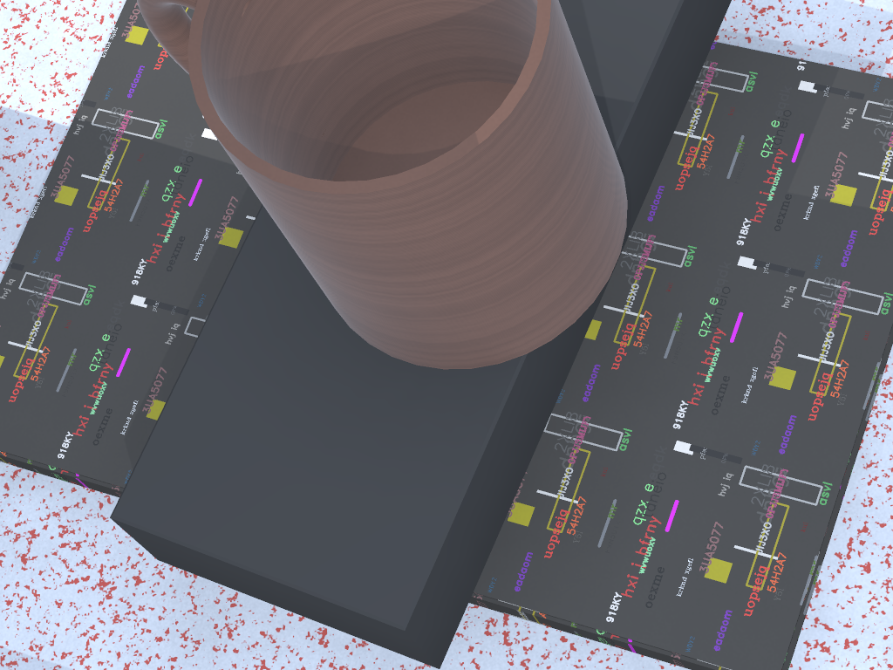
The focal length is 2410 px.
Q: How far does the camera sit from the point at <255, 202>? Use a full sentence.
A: The depth at the point at <255, 202> is 67.7 cm.
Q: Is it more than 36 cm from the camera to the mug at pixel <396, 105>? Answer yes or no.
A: Yes.
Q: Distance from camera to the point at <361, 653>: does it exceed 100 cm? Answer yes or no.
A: No.
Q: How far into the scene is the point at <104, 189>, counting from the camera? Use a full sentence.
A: The camera sees the point at <104, 189> at a depth of 69.0 cm.
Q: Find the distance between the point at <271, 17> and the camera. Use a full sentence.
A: Relative to the camera, the point at <271, 17> sits at a depth of 56.6 cm.
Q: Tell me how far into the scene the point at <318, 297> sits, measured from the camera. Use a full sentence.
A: Seen from the camera, the point at <318, 297> lies at a depth of 61.8 cm.
